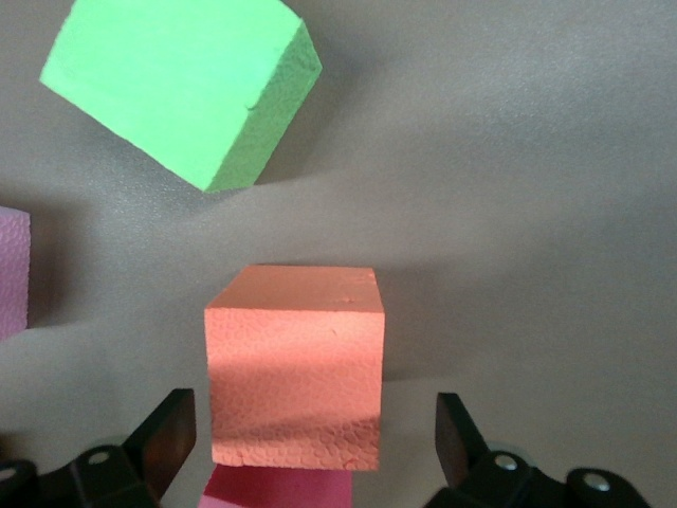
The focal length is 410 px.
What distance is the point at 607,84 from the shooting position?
0.566 feet

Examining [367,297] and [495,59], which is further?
[495,59]

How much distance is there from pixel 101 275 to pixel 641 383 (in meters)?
0.269

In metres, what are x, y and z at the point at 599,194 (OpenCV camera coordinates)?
(0.115, -0.029, 0.182)

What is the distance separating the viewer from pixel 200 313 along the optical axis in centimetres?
20.0

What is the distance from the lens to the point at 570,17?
168mm

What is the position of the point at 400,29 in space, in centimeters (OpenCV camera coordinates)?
(2.5, -9.6, 17.1)

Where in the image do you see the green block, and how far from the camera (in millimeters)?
[186,85], 122 millimeters

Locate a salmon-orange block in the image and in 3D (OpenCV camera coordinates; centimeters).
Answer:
(296, 365), at (-1.5, 3.6, 13.7)

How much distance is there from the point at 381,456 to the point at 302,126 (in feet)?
0.554

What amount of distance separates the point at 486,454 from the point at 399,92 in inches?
5.57

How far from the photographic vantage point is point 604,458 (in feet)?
0.685

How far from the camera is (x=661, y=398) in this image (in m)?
0.201

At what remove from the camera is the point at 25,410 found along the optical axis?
214 mm

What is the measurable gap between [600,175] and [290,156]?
138 millimetres

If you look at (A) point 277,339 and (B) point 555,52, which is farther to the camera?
(B) point 555,52

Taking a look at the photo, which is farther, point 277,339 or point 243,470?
point 243,470

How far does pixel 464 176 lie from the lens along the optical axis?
182 mm

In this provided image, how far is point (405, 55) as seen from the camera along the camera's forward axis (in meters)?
0.173
